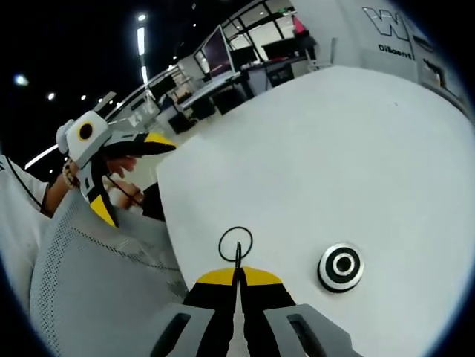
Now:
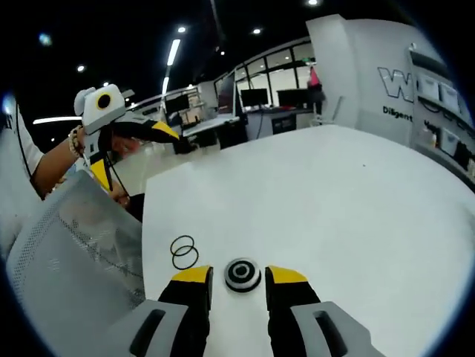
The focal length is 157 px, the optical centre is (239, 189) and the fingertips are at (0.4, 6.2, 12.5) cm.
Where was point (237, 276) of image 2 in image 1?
[337, 272]
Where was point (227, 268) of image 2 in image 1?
[324, 262]
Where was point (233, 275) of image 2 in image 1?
[332, 271]
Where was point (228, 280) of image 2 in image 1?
[325, 279]
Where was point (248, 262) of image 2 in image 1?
[346, 251]
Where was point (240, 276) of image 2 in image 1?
[341, 272]
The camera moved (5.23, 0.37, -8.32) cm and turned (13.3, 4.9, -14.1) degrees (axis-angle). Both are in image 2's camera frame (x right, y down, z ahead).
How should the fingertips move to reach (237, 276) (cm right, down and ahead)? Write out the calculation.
Match in image 1: (337, 272)
Lens distortion: too large to triangulate
Depth ≈ 15.7 cm
Right of the camera ≈ -0.3 cm
Down from the camera ≈ 9.7 cm
Offset = (right, down, depth) − fingertips = (-0.3, 9.7, 15.7) − (0.4, 6.2, 12.5) = (-0.7, 3.5, 3.2) cm
Between the fingers? no
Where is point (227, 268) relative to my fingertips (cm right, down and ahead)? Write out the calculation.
Match in image 1: (324, 262)
Lens distortion: too large to triangulate
Depth ≈ 16.8 cm
Right of the camera ≈ -1.4 cm
Down from the camera ≈ 9.4 cm
Offset = (right, down, depth) − fingertips = (-1.4, 9.4, 16.8) − (0.4, 6.2, 12.5) = (-1.8, 3.2, 4.3) cm
Between the fingers? no
